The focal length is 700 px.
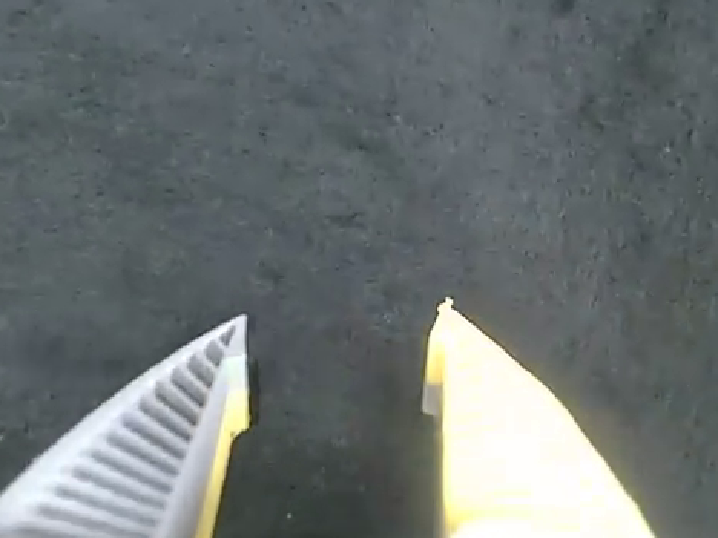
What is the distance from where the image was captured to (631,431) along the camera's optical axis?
20.7 centimetres

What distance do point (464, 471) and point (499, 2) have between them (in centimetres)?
12.0

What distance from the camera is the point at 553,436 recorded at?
0.325ft

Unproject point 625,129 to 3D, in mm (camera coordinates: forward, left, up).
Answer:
(187, -68, 36)

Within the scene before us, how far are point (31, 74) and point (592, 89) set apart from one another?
13.4 cm

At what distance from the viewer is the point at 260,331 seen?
0.545 ft

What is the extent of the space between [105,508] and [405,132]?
0.371 ft

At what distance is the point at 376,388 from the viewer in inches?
7.04

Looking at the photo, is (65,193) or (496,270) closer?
(65,193)

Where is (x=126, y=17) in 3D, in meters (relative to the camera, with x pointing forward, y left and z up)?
(0.142, 0.049, 0.054)

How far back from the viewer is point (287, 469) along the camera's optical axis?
17.5 centimetres

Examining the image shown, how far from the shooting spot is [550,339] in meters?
0.192

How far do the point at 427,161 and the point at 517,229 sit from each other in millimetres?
31

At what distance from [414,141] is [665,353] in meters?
0.096

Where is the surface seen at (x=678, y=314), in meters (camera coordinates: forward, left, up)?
(0.204, -0.088, -0.012)

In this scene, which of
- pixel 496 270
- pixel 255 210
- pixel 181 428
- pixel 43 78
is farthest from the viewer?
pixel 496 270

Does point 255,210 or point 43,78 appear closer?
point 43,78

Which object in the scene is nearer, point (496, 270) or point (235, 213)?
point (235, 213)

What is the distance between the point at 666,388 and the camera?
0.681 ft

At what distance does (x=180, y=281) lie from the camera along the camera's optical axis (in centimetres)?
15.7

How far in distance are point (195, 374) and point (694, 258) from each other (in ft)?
0.491

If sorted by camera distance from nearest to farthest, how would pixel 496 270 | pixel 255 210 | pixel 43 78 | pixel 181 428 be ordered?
pixel 181 428, pixel 43 78, pixel 255 210, pixel 496 270

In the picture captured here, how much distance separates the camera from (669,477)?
214 millimetres
